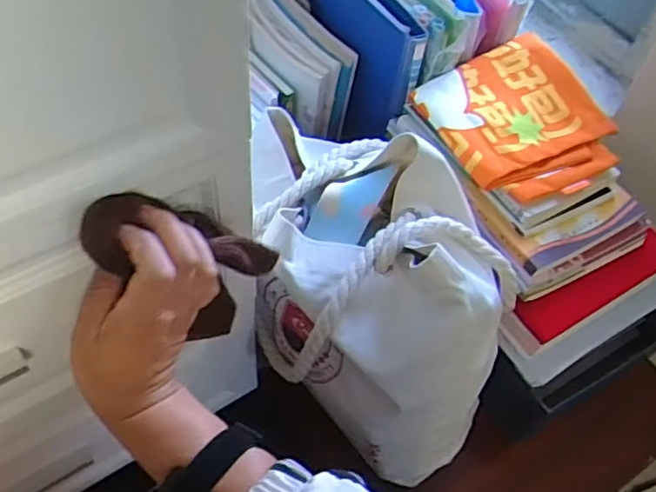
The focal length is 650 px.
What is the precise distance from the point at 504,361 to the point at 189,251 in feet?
1.422

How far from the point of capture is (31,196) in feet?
1.196

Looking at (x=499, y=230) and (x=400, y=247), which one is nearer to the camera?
(x=400, y=247)

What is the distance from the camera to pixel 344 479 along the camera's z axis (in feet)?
1.279

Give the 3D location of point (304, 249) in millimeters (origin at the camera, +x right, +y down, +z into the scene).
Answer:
(-22, 3, 591)

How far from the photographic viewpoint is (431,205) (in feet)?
2.149

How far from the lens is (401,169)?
0.642 metres

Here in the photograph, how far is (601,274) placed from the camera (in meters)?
0.745

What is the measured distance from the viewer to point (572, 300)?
2.403 ft

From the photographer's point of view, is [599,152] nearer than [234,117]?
No

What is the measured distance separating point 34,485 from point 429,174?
1.556 feet

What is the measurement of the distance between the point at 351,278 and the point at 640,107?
75.8cm

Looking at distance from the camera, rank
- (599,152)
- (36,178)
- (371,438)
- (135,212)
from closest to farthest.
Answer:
(36,178) < (135,212) < (371,438) < (599,152)

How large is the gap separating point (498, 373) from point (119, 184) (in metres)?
0.480

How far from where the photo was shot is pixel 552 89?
0.770 metres

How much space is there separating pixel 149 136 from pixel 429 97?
1.375 ft

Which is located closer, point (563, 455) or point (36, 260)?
point (36, 260)

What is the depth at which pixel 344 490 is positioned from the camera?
14.85 inches

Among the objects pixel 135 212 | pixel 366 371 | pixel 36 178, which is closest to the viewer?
pixel 36 178

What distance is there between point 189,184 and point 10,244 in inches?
4.49

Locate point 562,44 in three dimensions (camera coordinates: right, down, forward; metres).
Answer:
(0.365, -0.313, 1.018)

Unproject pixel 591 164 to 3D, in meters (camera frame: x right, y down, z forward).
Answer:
(0.291, -0.090, 0.725)

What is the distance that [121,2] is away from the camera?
0.321 meters
